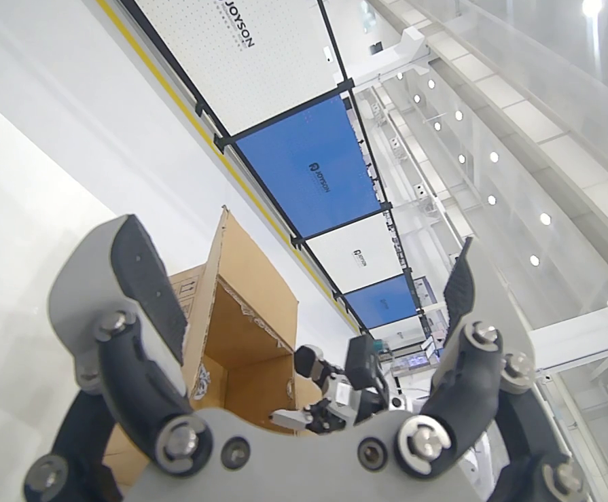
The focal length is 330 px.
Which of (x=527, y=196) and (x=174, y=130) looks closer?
(x=174, y=130)

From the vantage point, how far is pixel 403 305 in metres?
4.993

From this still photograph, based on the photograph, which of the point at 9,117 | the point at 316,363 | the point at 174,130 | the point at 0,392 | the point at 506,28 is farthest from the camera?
the point at 506,28

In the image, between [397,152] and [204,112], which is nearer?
[204,112]

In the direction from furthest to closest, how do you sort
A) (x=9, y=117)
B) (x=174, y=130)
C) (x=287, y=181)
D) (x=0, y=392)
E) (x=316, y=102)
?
(x=287, y=181)
(x=316, y=102)
(x=174, y=130)
(x=9, y=117)
(x=0, y=392)

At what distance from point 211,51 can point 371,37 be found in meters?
6.631

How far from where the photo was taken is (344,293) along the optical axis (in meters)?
4.629

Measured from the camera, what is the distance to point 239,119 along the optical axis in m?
2.461

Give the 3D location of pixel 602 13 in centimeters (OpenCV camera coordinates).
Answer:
(373.5, -294.1, 348.2)

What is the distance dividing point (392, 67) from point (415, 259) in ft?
13.382

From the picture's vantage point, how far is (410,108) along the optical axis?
7.669 metres

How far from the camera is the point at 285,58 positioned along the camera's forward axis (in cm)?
213.3

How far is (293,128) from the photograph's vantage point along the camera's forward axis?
2.590m

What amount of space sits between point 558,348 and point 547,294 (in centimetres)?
193.9

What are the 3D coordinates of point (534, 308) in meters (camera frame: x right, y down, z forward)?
(4.386, 1.102, 6.157)

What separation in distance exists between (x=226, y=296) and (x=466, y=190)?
7.833 metres

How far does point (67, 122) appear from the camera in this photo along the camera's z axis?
4.074 ft

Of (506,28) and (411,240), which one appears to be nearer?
(506,28)

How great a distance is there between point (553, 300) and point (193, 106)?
6.987 metres

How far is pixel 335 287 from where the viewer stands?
451.3 centimetres

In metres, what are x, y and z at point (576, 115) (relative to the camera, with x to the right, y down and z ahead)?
(4.219, -2.084, 4.672)

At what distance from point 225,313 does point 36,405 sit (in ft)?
0.864

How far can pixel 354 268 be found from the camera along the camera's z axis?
422.7 cm
